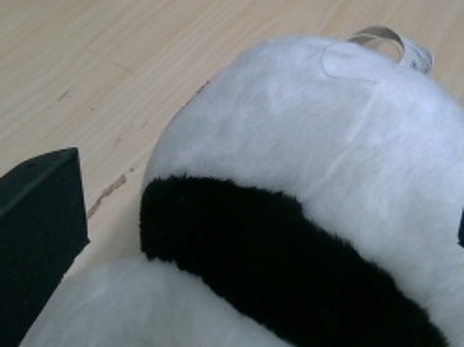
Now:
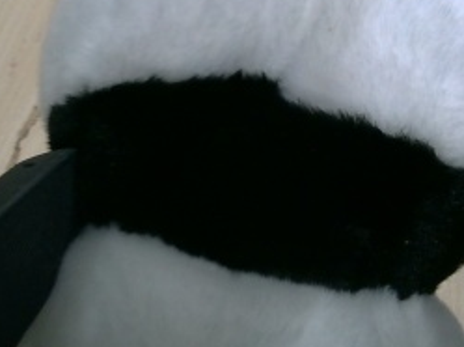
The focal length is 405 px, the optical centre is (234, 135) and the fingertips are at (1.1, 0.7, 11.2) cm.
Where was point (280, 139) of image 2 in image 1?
[293, 243]
